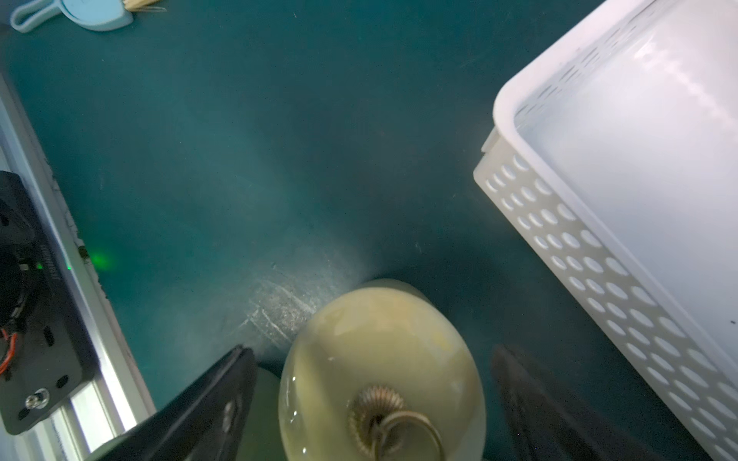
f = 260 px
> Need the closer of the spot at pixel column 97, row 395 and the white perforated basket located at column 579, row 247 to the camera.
That's the white perforated basket located at column 579, row 247.
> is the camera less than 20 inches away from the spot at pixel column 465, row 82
Yep.
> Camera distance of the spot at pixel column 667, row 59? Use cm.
Approximately 19.3 centimeters.
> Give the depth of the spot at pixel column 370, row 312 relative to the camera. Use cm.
I'd estimate 9.7 centimeters.
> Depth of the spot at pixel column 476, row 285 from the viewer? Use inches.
Maybe 7.3 inches.
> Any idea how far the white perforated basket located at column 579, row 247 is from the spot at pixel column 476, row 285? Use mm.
Just about 66 millimeters.
